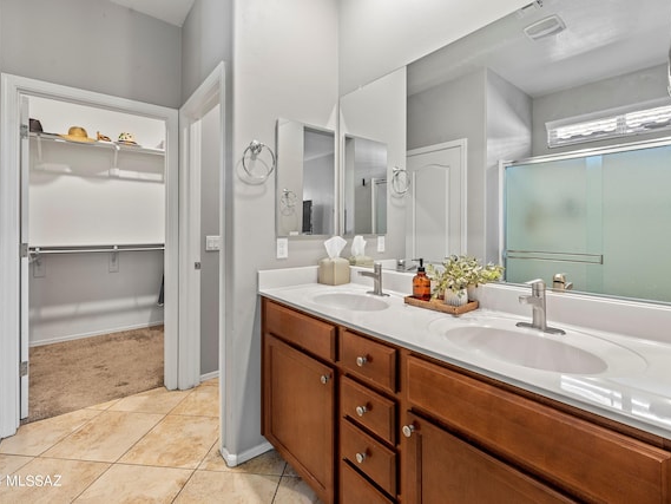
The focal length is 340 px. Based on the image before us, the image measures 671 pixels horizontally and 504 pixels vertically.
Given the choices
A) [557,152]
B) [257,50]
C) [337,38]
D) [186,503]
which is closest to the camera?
[557,152]

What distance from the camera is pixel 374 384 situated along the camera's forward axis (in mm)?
1127

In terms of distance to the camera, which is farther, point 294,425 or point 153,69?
point 153,69

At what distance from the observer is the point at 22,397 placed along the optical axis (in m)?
2.13

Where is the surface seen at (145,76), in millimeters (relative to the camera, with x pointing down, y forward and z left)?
(-1251, 2456, 1352)

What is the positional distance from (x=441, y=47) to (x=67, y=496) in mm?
2695

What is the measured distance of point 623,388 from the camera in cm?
68

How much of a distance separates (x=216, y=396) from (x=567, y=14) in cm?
286

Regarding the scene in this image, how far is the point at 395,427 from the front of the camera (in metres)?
1.06

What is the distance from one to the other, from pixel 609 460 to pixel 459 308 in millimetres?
710

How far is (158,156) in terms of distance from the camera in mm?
4129

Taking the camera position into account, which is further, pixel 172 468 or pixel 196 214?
pixel 196 214

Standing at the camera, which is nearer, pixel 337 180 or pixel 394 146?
pixel 394 146

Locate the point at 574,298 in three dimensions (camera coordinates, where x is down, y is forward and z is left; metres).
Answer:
(0.15, 1.15, -0.80)

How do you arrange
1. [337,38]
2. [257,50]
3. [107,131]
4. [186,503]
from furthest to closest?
[107,131] > [337,38] > [257,50] > [186,503]

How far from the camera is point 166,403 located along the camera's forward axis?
2.41 m

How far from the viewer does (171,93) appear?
2559mm

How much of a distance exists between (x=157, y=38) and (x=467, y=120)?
233cm

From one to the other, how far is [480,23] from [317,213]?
1.21 meters

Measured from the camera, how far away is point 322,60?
212 cm

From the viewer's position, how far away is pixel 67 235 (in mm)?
3601

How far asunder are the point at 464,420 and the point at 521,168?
958 millimetres

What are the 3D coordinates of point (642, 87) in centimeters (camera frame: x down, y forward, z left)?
(-50, 106, -94)
